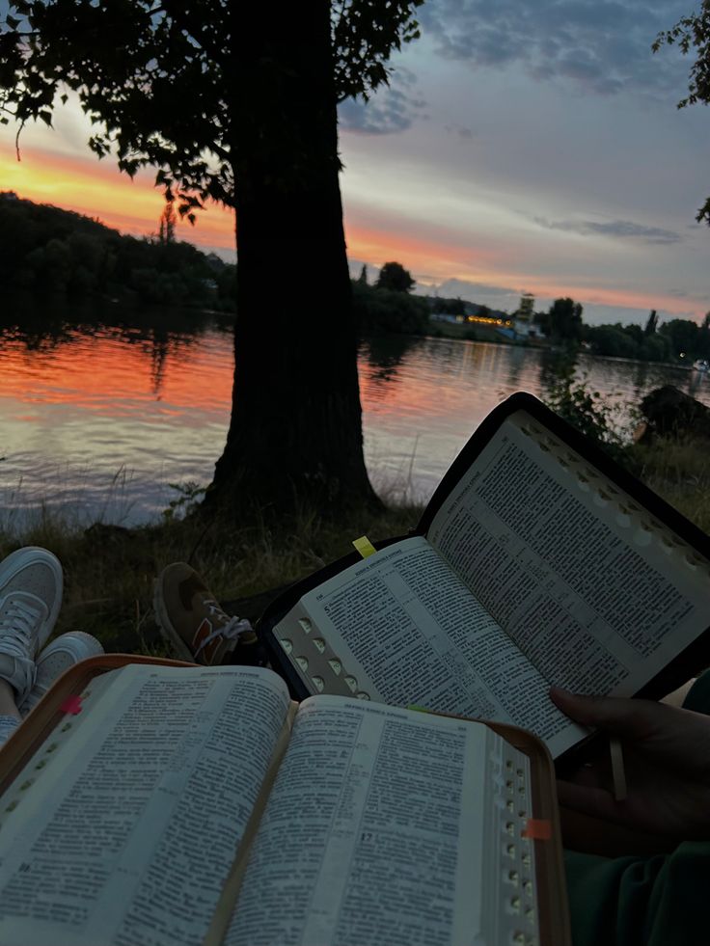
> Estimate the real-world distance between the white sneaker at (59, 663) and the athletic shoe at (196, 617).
Around 0.6 ft.
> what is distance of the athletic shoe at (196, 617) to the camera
I'd say 4.2 ft.
